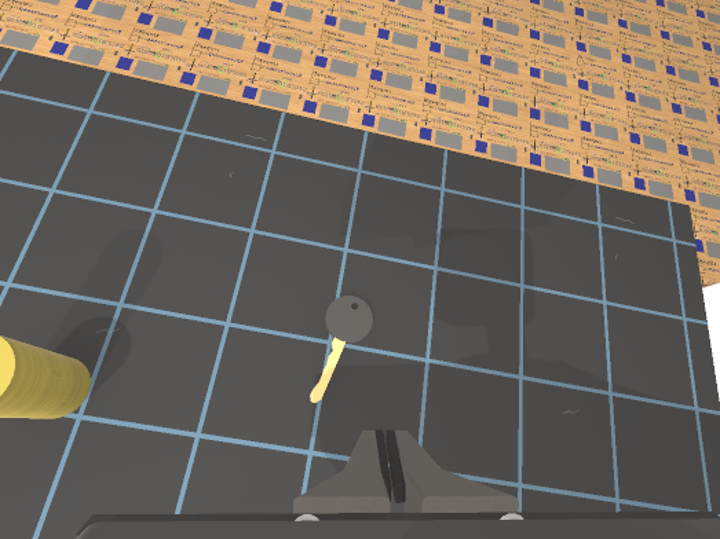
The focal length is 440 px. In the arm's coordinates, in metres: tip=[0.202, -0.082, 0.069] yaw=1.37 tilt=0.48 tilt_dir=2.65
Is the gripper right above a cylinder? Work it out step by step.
Cylinder: at (0, 378)
Spot straight below the gripper: (340, 430)
Error right in the image ≈ -0.122 m
Error up in the image ≈ 0.017 m
Image right, in the arm's axes = (cos(yaw), sin(yaw)) = (cos(1.37), sin(1.37)) = (0.199, 0.980)
Image up, in the arm's axes = (-sin(yaw), cos(yaw)) = (-0.980, 0.199)
Move = error right × image right + error up × image up = -0.122 × (0.199, 0.980) + 0.017 × (-0.980, 0.199) = (-0.041, -0.116) m
Target = tip + move = (0.202, -0.082) + (-0.041, -0.116) = (0.161, -0.198) m
Distance to move = √((-0.041)² + (-0.116)²) = 0.123 m
Lined up (within 0.02 m)? 0.123 ≥ 0.02, so no
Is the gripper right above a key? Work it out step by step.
Key: at (343, 333)
Spot straight below the gripper: (340, 430)
Error right in the image ≈ 0.000 m
Error up in the image ≈ 0.048 m
Image right, in the arm's axes = (cos(yaw), sin(yaw)) = (cos(1.37), sin(1.37)) = (0.199, 0.980)
Image up, in the arm's axes = (-sin(yaw), cos(yaw)) = (-0.980, 0.199)
Move = error right × image right + error up × image up = 0.000 × (0.199, 0.980) + 0.048 × (-0.980, 0.199) = (-0.047, 0.010) m
Target = tip + move = (0.202, -0.082) + (-0.047, 0.010) = (0.155, -0.072) m
Distance to move = √((-0.047)² + 0.010²) = 0.048 m
Lined up (within 0.02 m)? 0.048 ≥ 0.02, so no
